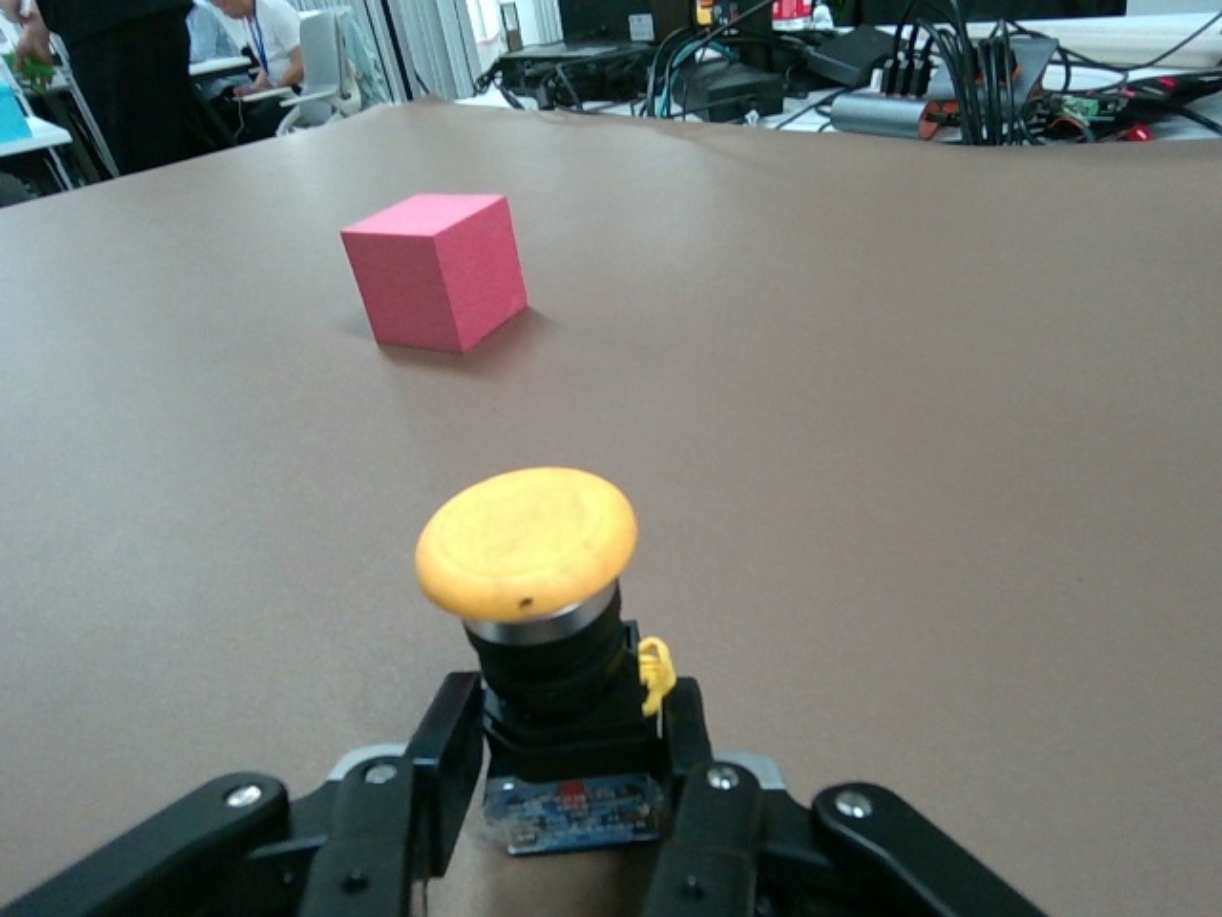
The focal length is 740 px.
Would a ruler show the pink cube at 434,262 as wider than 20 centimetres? no
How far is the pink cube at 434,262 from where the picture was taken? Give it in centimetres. 33.6
